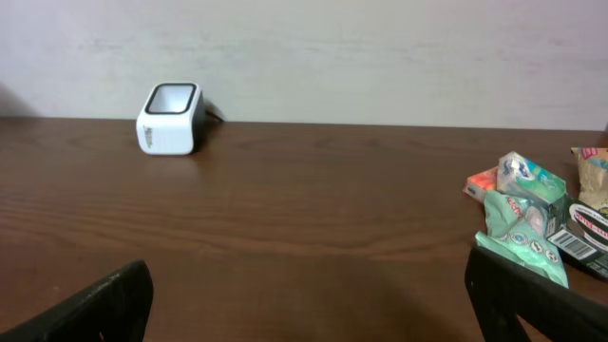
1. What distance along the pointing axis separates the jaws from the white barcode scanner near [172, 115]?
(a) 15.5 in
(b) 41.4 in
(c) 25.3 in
a
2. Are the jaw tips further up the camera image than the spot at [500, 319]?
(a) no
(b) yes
b
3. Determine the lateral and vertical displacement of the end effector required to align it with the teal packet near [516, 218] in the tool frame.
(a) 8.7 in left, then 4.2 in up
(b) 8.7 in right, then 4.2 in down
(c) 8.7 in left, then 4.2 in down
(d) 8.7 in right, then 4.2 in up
b
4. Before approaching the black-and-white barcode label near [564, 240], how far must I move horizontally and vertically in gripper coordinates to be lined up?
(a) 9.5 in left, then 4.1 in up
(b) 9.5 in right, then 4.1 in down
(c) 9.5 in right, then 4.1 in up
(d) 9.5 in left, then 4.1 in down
b
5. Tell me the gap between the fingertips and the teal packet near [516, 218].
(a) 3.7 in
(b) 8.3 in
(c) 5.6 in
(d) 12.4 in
d
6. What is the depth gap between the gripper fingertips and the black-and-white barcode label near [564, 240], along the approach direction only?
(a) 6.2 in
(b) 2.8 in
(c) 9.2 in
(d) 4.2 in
a
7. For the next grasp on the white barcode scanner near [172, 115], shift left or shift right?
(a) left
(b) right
a
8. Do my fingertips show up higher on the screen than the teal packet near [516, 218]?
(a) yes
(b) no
b
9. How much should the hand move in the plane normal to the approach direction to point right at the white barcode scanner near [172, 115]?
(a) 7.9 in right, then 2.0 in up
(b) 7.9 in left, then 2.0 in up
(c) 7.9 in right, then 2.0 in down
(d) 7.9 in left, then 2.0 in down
d
